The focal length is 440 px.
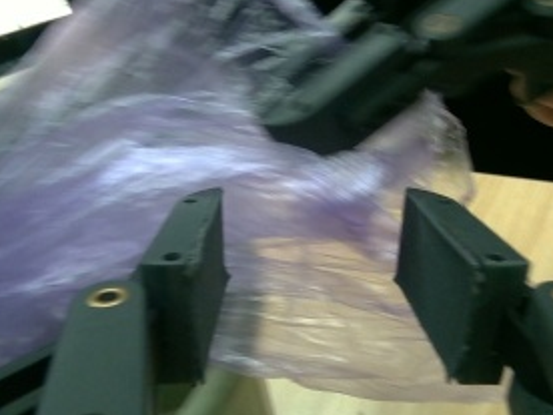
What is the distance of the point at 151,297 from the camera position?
0.242 ft

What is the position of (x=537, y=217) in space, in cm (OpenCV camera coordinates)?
(26.9, 1.0, 44.5)

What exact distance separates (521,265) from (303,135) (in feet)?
0.19

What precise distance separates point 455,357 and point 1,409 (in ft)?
0.25

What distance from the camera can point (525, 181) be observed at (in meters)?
0.50

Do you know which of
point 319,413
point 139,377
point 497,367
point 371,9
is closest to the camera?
point 139,377

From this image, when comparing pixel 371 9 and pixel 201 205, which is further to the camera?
pixel 371 9

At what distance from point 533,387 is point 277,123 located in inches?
3.02

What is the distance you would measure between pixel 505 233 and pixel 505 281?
16.30 inches

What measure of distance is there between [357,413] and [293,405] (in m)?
0.05

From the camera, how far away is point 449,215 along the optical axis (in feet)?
0.29

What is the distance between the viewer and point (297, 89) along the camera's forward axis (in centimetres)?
11.4

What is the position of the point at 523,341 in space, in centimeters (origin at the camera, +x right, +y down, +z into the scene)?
(4.0, 2.2, 6.9)

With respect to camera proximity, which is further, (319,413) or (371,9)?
(319,413)

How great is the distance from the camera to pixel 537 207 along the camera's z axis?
18.03 inches

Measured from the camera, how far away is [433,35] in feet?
0.34

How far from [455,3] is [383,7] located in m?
0.02

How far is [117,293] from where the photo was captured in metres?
0.07

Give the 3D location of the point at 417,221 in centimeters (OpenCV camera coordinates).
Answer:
(3.1, 0.3, 9.5)

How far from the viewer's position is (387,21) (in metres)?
0.13

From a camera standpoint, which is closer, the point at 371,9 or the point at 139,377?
the point at 139,377

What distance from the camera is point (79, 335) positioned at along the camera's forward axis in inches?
2.40

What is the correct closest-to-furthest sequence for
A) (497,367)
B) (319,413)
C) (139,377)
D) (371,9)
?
1. (139,377)
2. (497,367)
3. (371,9)
4. (319,413)
